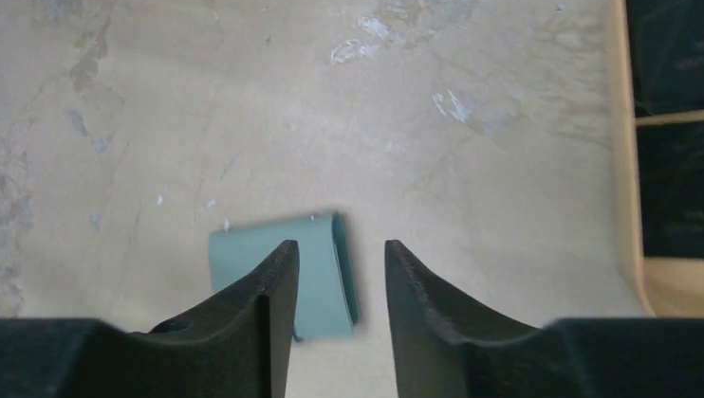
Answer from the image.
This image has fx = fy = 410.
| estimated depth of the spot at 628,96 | 0.168 metres. |
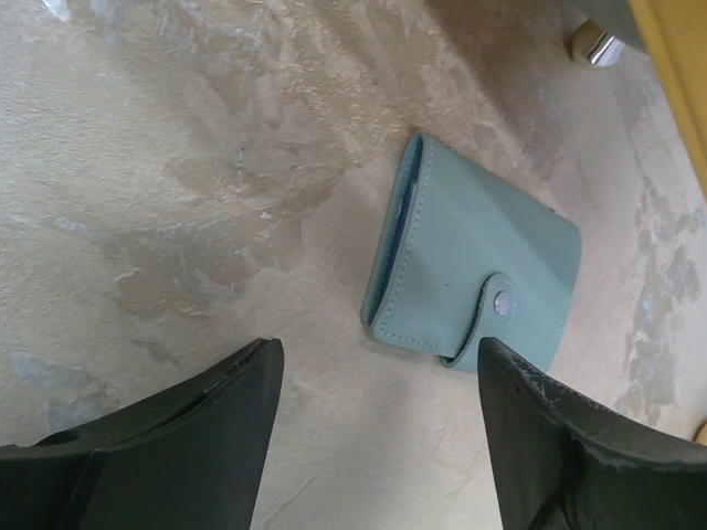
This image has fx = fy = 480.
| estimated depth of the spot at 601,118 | 0.257 metres. |
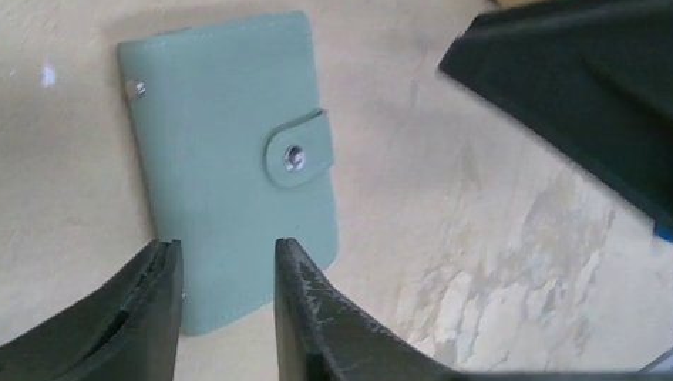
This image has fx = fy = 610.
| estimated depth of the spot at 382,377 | 0.072 metres. |
